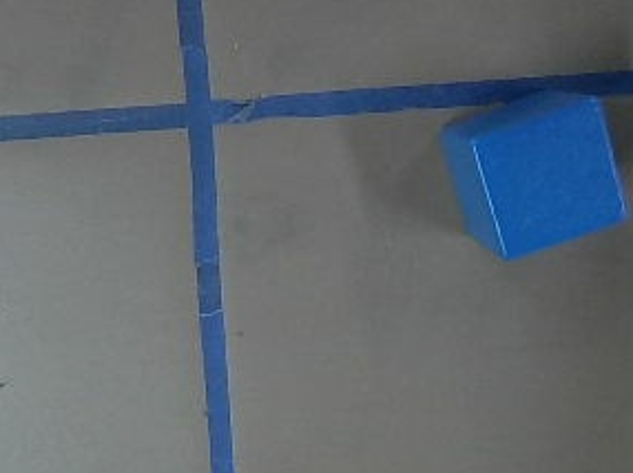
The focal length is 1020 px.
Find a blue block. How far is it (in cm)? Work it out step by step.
Position in the image: (530, 164)
Edges: (459, 198), (610, 148)
Size in pixels = sqrt((610 - 459)^2 + (198 - 148)^2) = 159 px
Real size ≈ 5.9 cm
Depth = focal length * real size / size in pixels = 1020 * 5.9 / 159 = 37.8 cm
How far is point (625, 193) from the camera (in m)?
0.431
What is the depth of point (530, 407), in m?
0.454
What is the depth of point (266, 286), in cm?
43.6
